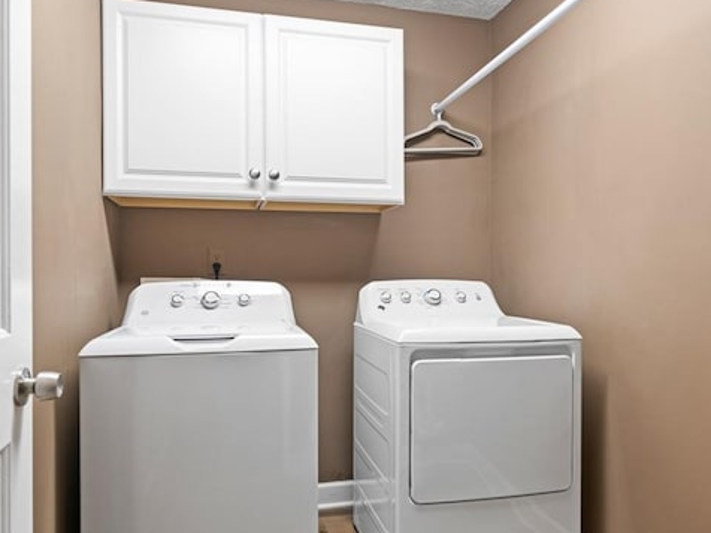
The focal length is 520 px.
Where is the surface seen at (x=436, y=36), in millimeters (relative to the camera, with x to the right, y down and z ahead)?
(395, -1117, 2578)

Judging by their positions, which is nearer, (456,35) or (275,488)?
(275,488)

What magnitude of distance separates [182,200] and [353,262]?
0.82 metres

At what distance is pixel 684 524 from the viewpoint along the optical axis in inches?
58.4

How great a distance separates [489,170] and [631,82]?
94cm

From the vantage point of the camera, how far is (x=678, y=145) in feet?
5.13

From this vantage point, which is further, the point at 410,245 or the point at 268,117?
the point at 410,245

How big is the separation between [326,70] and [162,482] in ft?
5.25

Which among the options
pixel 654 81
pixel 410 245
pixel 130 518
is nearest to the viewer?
pixel 130 518

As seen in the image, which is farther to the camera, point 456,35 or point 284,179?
point 456,35

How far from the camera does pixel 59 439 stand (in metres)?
1.39

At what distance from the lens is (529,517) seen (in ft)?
5.52

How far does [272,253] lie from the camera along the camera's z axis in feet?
7.78

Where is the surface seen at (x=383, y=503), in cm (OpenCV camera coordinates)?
(10, 83, 179)

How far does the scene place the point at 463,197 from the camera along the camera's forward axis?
2.62m

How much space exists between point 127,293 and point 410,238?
4.33 feet

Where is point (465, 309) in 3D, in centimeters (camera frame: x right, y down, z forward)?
(48, 19, 228)

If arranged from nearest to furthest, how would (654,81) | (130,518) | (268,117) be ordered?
(130,518) → (654,81) → (268,117)

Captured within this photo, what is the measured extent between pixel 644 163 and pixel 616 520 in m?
1.19

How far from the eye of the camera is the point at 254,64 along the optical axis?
2023mm

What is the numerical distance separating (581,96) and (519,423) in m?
1.22

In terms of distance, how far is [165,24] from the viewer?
6.37ft

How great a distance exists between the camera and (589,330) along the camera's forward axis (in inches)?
75.2
